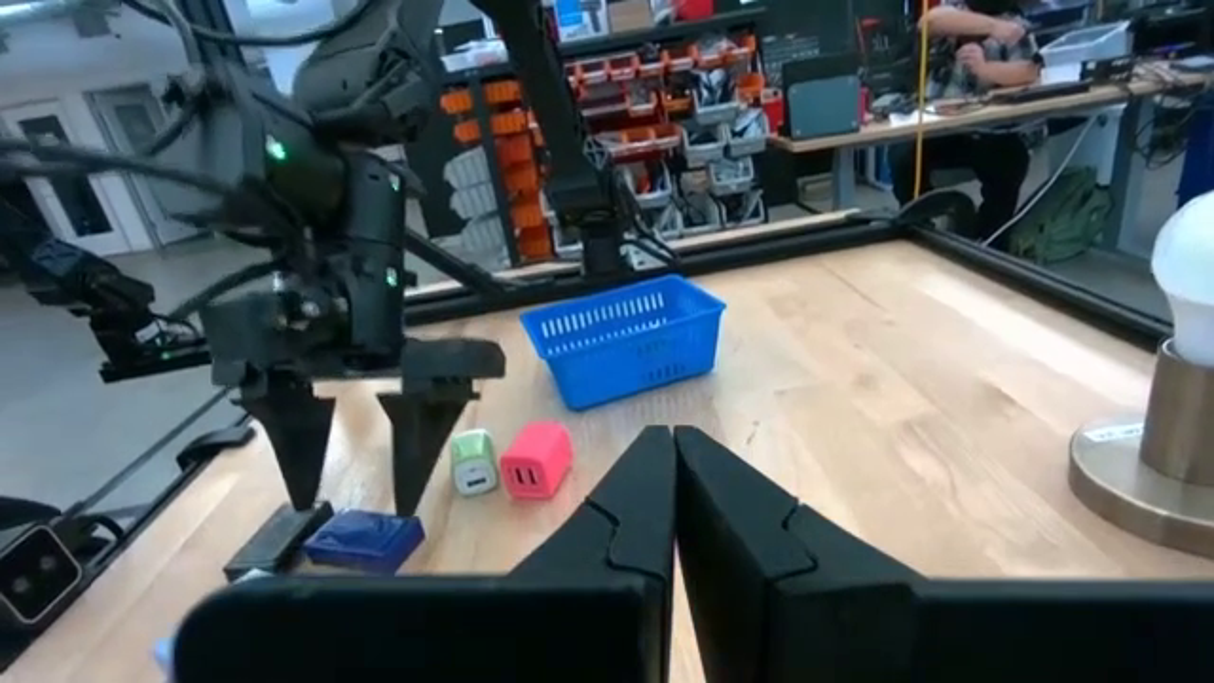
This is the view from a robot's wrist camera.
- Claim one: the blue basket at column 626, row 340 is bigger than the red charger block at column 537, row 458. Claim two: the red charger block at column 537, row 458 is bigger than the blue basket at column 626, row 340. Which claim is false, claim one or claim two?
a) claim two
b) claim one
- a
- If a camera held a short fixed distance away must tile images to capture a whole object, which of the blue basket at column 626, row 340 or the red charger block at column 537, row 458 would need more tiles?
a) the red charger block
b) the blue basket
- b
